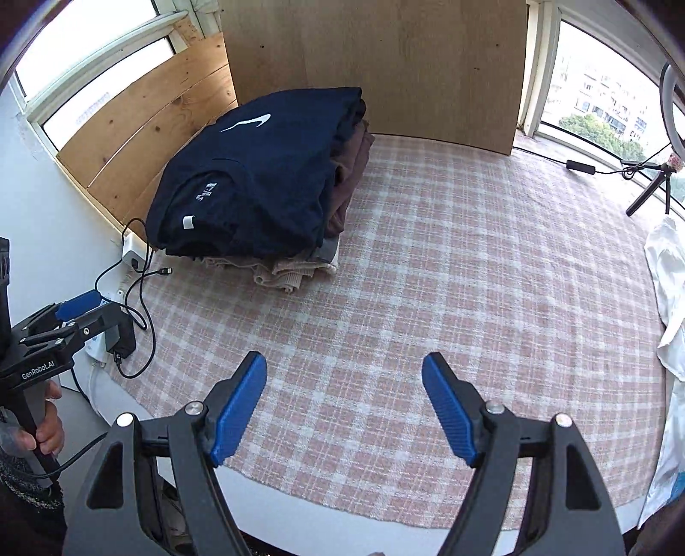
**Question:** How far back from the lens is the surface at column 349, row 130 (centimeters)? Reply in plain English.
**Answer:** The camera is 28.3 centimeters from the surface at column 349, row 130.

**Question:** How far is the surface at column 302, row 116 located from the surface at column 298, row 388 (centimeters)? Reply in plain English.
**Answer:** Best guess: 32.5 centimeters.

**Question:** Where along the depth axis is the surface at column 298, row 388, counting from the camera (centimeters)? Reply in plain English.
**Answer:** I'd estimate 26.1 centimeters.

